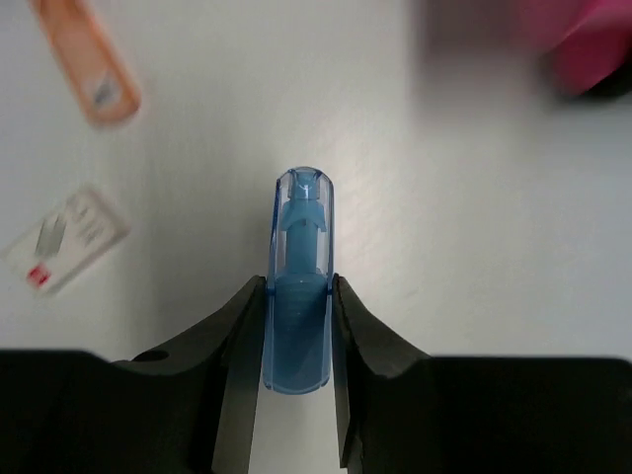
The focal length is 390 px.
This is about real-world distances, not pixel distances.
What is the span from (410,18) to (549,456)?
0.769 ft

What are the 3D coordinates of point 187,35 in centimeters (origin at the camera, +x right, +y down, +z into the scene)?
(-6.9, -11.1, 20.5)

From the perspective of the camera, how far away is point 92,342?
21.4 centimetres

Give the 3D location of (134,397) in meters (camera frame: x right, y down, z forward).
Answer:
(-0.021, 0.018, 0.045)

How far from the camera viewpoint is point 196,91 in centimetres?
20.7

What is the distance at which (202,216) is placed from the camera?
0.699 feet

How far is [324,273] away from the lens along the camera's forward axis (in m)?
0.13

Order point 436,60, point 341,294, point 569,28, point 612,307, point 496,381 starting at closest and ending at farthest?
point 496,381
point 341,294
point 569,28
point 436,60
point 612,307

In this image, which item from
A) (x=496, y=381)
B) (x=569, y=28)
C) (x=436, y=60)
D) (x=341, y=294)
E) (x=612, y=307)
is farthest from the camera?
(x=612, y=307)

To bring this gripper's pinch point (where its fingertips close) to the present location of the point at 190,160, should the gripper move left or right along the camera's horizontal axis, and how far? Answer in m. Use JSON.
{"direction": "left", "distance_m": 0.062}

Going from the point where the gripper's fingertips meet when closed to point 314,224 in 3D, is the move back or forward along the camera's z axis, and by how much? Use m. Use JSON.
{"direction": "back", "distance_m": 0.023}

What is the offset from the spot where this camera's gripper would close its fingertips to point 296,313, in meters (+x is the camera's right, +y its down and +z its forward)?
(0.000, 0.007, -0.020)

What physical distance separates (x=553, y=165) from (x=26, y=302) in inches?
12.18

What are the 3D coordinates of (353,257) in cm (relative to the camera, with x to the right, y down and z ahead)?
(2.1, 0.8, 22.1)

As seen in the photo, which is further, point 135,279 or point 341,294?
point 135,279

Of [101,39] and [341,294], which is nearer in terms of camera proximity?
[341,294]

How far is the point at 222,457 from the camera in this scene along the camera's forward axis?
77 millimetres

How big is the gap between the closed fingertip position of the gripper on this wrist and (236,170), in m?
0.09

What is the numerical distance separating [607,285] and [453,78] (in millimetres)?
157

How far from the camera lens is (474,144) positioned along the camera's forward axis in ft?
0.73

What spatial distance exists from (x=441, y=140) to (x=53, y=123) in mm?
212

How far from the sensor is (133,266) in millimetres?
212

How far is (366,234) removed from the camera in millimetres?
221

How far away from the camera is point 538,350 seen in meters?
0.23

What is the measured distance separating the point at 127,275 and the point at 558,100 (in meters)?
0.27

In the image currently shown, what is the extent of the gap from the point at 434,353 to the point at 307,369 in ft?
0.39

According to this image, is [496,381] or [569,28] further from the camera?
[569,28]
